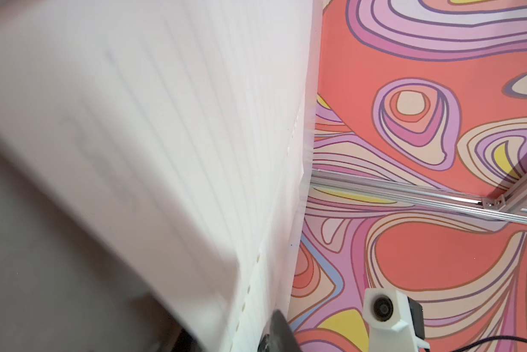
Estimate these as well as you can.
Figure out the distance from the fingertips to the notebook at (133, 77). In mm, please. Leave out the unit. 82
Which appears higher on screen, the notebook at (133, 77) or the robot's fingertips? the notebook at (133, 77)
